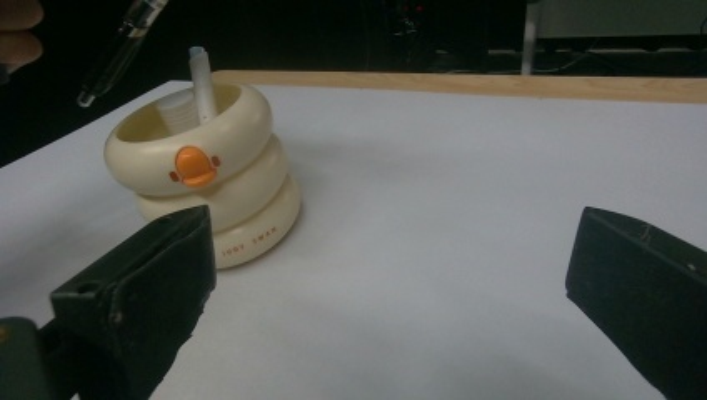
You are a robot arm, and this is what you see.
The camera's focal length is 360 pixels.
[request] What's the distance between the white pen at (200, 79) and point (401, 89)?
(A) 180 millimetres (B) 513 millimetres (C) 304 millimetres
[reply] C
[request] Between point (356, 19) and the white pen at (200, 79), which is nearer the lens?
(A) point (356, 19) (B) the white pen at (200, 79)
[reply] B
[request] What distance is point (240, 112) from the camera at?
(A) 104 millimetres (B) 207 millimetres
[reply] B
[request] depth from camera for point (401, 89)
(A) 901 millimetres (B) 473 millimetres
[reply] B
